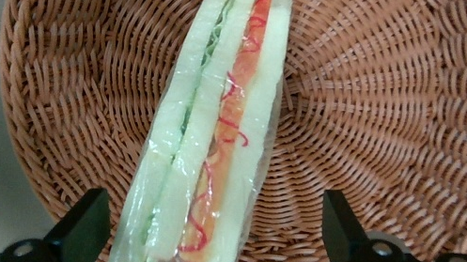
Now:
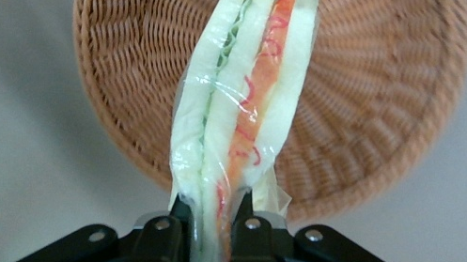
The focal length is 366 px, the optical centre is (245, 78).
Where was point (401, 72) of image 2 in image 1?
[442, 136]
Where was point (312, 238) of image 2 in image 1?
on the gripper
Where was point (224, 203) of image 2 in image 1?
moved
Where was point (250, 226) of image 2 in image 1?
on the gripper
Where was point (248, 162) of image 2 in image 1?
moved
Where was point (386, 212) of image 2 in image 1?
out of view
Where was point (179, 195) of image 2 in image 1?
on the gripper
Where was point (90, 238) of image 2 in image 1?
on the gripper
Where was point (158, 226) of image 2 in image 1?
on the gripper
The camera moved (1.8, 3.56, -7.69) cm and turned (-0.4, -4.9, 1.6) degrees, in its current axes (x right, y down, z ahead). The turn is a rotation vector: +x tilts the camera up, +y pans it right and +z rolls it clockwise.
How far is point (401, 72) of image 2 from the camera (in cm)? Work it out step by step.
Match in image 1: (442, 136)
Lens distortion: small
With the camera's turn undone = (442, 136) rotated by (0.4, 4.9, -1.6) degrees = (486, 130)
Disparity in x = 486 − 401 = 85 px
Pixels from centre = 486 − 245 = 241 px
Depth = (focal length × move right − pixels from centre × move ahead) ÷ disparity = (366 × 1.8 − 241 × (-7.69)) ÷ 85 = (658.8 − (-1853.29)) ÷ 85 = 2512.09 ÷ 85 = 29.6 cm
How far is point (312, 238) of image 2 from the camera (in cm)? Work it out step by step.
Match in image 1: it moves with the camera, so can't triangulate
Depth by eye ≈ 10.6 cm
